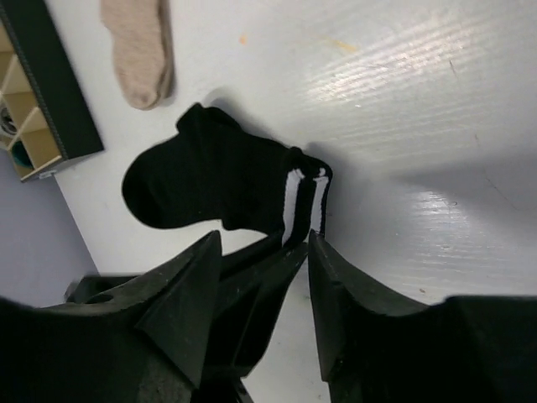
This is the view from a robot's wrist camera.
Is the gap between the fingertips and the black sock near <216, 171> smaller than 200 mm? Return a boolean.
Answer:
True
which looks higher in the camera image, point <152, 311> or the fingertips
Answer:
The fingertips.
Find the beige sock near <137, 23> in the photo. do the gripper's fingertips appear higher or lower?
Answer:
Lower.
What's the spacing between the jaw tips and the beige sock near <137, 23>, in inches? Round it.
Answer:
Approx. 8 in.
